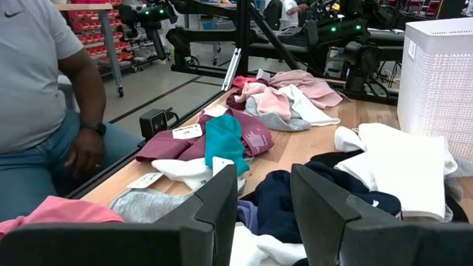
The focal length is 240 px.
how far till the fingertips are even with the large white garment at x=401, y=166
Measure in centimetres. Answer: Roughly 18.6 cm
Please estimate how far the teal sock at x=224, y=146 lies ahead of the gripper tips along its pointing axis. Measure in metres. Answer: Roughly 0.256 m
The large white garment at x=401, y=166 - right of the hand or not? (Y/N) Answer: Y
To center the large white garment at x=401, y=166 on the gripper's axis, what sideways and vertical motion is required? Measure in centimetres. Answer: Right: 20.5 cm, then down: 9.6 cm
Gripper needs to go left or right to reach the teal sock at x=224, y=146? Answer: Left
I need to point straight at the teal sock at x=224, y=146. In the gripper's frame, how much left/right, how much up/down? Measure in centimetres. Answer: Left: 3.6 cm, then down: 9.7 cm
